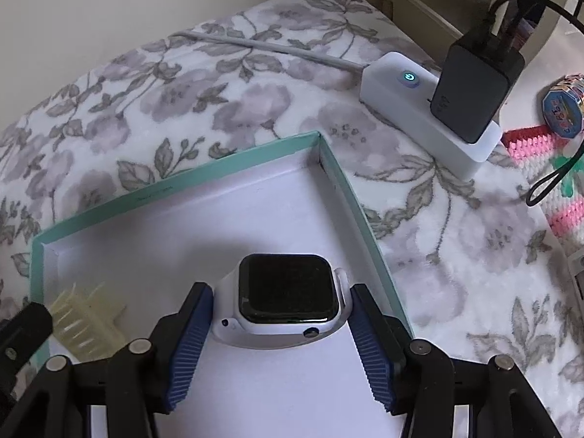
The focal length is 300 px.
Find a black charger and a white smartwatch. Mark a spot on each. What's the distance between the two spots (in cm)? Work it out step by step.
Black charger: at (483, 67), depth ≈ 12.0 cm
White smartwatch: at (277, 300), depth ≈ 10.0 cm
Difference in the image plane ≈ 15.5 cm
Depth difference = 12.0 − 10.0 = 2.0 cm
Straight-line distance = √(difference in the image plane² + depth difference²) = √(15.5² + 2.0²) = 15.6 cm
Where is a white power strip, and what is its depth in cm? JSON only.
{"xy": [396, 87], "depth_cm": 19.8}
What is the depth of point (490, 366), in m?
0.06
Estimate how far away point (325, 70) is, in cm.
24.9
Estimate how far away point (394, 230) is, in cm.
18.3
